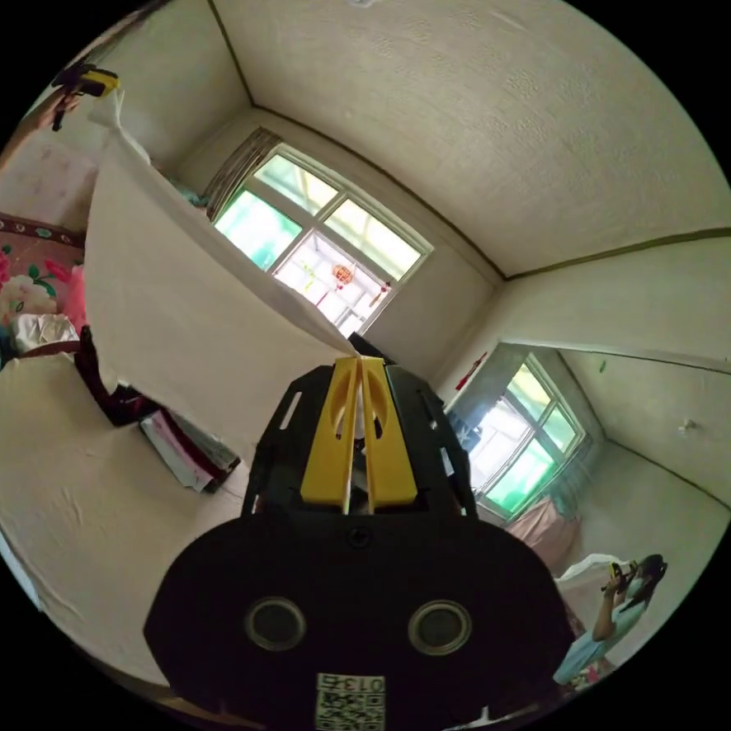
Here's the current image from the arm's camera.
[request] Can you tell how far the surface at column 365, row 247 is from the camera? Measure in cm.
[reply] 220
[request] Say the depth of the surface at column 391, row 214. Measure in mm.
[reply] 2000
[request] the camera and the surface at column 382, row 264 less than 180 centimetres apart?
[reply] No
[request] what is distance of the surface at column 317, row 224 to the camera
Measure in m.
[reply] 2.07
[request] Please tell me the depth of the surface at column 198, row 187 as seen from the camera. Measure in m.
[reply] 1.66
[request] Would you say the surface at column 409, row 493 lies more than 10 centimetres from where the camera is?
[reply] No
